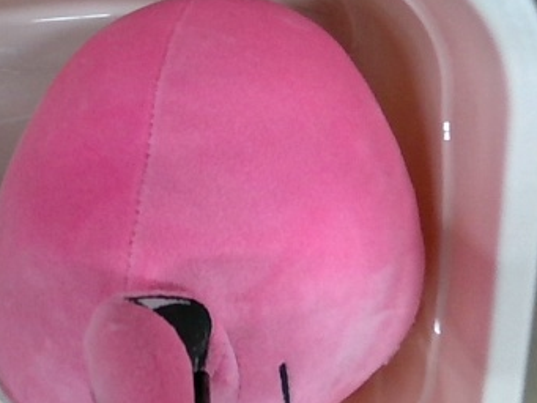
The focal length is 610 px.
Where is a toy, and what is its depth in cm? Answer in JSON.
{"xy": [207, 178], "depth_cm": 17.1}
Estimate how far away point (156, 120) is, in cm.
17.7
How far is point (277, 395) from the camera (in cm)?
16.9
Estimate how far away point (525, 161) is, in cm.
16.2
